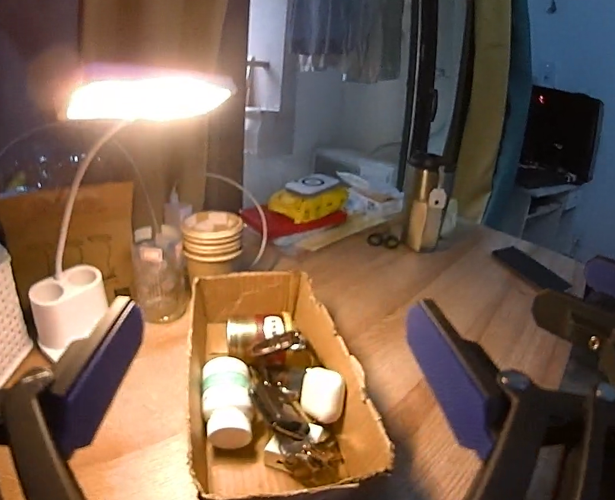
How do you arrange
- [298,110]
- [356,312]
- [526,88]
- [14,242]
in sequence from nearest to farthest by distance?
[14,242] → [356,312] → [526,88] → [298,110]

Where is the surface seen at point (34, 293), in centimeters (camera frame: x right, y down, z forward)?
(-27.8, 5.5, 29.8)

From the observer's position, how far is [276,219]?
637 millimetres

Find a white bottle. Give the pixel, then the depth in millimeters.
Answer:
(228, 402), 269 millimeters

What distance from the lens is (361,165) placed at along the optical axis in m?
2.377

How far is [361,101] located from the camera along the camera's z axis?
251.2cm

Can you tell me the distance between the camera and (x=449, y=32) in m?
1.229

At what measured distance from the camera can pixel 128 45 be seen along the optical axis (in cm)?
40.1

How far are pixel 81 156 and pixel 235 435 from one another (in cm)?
38.6

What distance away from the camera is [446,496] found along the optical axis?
234mm

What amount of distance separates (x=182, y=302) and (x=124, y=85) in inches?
11.61

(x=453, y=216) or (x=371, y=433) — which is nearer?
(x=371, y=433)

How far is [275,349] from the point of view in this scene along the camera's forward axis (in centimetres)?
31.7

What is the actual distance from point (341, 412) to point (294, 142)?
8.012 feet

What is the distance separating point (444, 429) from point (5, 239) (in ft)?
1.613

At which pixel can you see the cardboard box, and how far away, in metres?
[283,494], 0.176 metres

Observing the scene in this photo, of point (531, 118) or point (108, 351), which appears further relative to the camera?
point (531, 118)

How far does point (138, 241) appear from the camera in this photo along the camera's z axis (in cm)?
39.9

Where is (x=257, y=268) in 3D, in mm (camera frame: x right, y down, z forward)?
(-76, 29, 556)
